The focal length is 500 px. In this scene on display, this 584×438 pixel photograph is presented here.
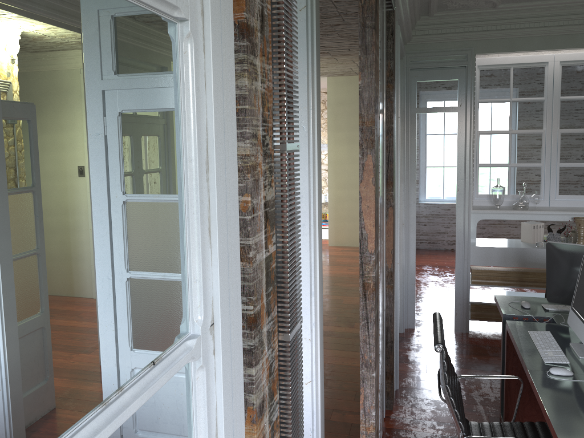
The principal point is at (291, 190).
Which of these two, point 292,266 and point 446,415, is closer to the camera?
point 292,266

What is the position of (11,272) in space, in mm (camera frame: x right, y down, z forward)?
(-233, 68, 420)

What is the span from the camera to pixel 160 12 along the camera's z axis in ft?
2.14

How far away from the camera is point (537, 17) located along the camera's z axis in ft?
14.5

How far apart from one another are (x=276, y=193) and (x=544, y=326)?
273 cm

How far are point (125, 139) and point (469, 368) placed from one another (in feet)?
13.9

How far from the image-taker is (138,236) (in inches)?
23.9

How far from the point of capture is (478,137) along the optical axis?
5.04m

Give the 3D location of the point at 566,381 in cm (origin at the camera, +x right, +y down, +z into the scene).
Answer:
(130, 90, 240)

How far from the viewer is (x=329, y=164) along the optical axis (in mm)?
8924

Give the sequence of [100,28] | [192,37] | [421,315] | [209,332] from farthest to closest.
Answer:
1. [421,315]
2. [209,332]
3. [192,37]
4. [100,28]

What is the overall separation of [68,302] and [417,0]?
401 centimetres

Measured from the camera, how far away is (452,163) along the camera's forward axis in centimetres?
854

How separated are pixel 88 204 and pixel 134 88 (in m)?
0.16

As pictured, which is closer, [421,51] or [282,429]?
[282,429]

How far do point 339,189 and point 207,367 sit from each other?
8225 mm

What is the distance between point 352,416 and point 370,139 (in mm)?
2229

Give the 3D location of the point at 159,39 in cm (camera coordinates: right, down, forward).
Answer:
(-17, -20, 65)

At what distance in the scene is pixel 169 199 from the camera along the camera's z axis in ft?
2.23

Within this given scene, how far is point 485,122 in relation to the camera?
16.5 feet

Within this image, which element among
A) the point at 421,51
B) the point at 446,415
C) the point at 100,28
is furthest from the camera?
the point at 421,51

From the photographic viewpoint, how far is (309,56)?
2426mm

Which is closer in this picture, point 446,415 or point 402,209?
point 446,415
